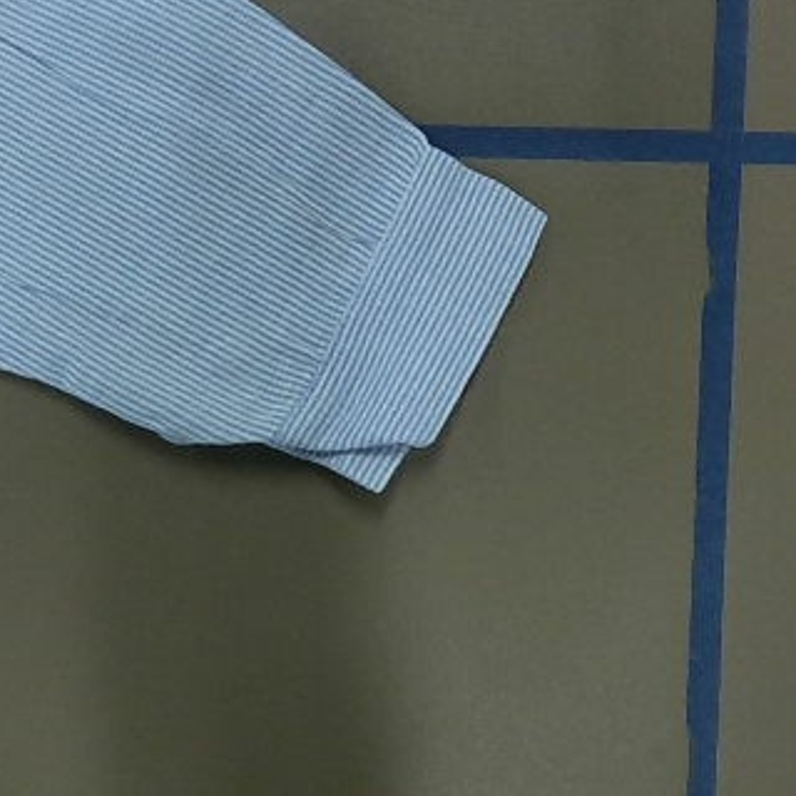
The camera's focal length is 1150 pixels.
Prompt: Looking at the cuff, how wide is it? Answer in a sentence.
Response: That'd be about 4.3 cm.

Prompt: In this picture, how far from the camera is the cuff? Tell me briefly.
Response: Approximately 35.7 cm.

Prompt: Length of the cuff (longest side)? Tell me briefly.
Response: Estimated 10.2 cm.

